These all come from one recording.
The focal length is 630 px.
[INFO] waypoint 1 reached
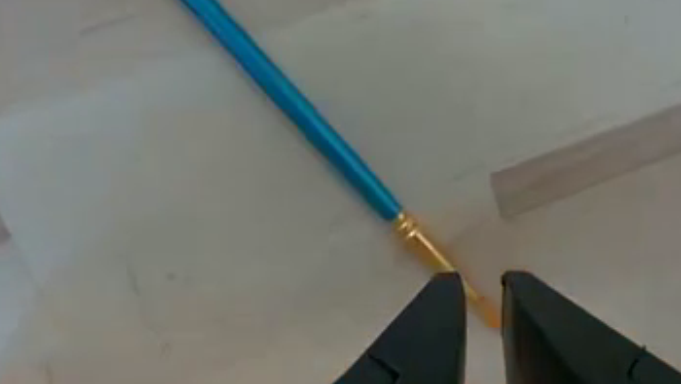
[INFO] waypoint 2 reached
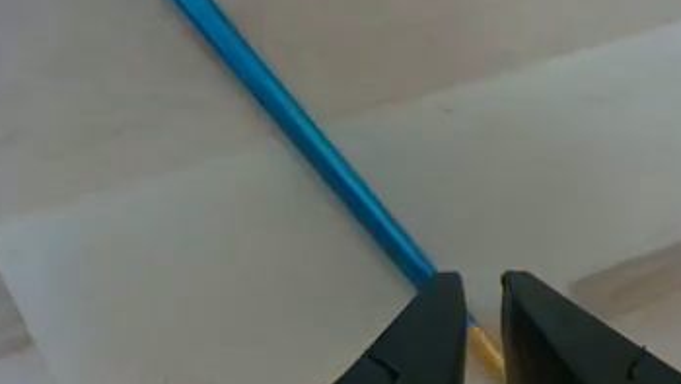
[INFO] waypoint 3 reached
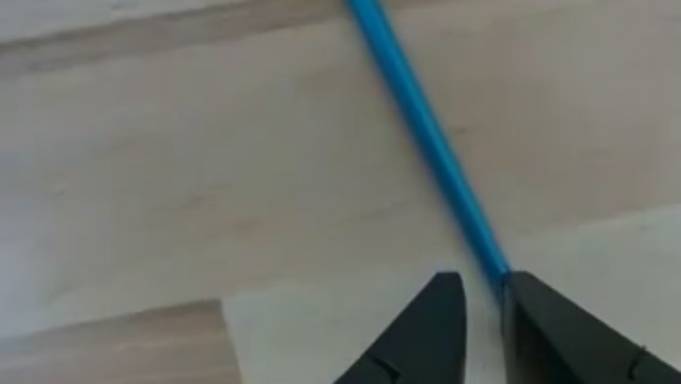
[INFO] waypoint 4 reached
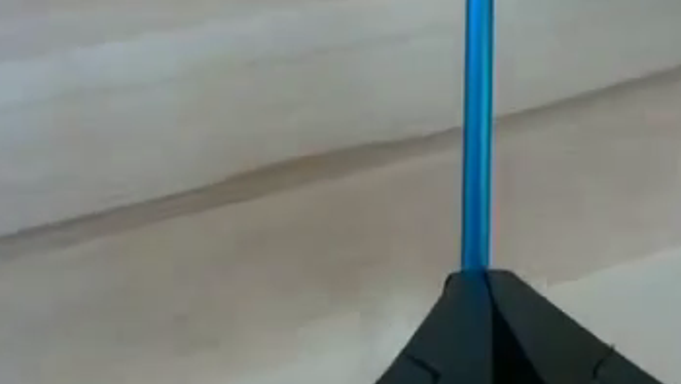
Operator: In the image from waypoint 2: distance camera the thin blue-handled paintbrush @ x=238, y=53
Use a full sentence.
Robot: The camera is separated from the thin blue-handled paintbrush @ x=238, y=53 by 0.102 m.
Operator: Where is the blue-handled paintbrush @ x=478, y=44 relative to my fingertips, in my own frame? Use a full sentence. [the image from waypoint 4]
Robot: Relative to the gripper's fingertips, the blue-handled paintbrush @ x=478, y=44 is positioned 0.002 m to the left, 0.042 m up and 0.007 m forward.
